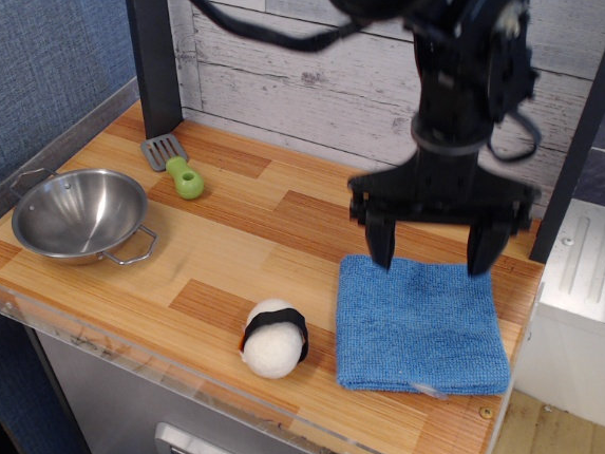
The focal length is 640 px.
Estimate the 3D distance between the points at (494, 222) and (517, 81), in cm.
8.8
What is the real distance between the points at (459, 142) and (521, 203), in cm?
6.4
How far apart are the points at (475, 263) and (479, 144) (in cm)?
9.9
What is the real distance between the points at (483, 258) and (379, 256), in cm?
6.1
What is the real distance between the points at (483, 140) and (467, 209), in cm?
6.4
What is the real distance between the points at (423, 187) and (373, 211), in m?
0.036
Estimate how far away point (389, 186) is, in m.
0.364
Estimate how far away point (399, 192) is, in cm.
36.0
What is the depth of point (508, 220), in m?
0.359
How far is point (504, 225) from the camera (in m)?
0.358
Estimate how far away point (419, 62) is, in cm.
31.0
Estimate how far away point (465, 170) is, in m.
0.334
